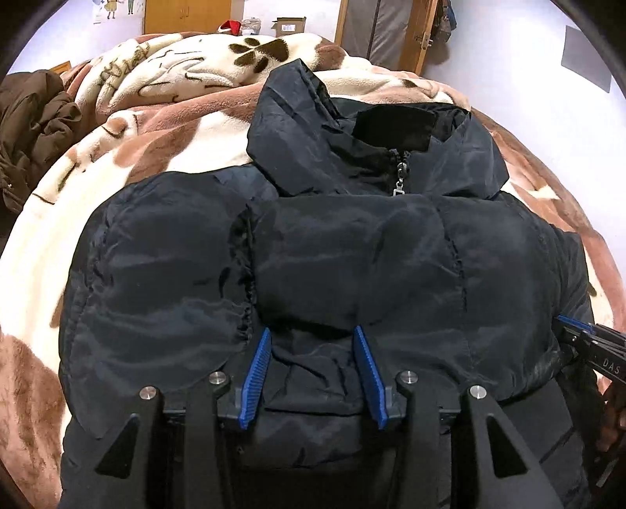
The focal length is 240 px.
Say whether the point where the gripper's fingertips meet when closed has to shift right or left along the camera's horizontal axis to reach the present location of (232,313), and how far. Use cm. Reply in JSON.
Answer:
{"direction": "left", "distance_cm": 3.5}

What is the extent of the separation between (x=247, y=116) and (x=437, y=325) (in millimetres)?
354

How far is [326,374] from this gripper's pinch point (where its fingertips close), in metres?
0.035

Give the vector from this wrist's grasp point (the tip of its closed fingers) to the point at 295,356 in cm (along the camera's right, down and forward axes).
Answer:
(-0.6, 0.5, -2.6)

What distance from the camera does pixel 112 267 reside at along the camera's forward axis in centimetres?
9.6

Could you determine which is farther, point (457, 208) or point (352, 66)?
point (352, 66)

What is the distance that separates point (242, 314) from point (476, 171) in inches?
9.48

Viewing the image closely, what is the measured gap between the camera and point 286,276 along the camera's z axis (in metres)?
0.109

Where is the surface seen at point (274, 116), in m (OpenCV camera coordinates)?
(-0.034, -0.149, 0.199)

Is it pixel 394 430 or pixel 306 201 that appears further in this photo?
pixel 306 201

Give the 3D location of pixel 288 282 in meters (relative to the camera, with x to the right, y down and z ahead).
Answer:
(-0.009, 0.006, 0.109)

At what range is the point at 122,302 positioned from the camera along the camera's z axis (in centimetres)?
9.0

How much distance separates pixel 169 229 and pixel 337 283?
0.090m

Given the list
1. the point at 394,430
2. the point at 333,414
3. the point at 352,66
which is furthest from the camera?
the point at 352,66

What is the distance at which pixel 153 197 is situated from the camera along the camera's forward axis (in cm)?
11.7

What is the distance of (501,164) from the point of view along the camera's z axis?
0.197 meters

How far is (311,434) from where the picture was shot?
0.258ft

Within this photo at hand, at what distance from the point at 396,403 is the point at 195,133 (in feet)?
1.176

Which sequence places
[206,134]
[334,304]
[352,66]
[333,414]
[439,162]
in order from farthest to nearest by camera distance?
[352,66]
[206,134]
[439,162]
[334,304]
[333,414]

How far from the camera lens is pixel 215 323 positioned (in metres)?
0.100

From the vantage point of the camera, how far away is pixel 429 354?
0.095 meters

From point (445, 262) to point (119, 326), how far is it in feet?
0.536

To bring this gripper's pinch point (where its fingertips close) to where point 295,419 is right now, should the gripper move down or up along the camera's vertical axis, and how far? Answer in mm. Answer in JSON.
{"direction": "down", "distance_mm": 26}

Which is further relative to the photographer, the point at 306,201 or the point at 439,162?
the point at 439,162

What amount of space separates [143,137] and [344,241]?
0.375 metres

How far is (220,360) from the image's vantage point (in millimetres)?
92

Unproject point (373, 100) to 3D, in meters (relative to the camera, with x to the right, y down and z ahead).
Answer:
(0.115, -0.303, 0.343)
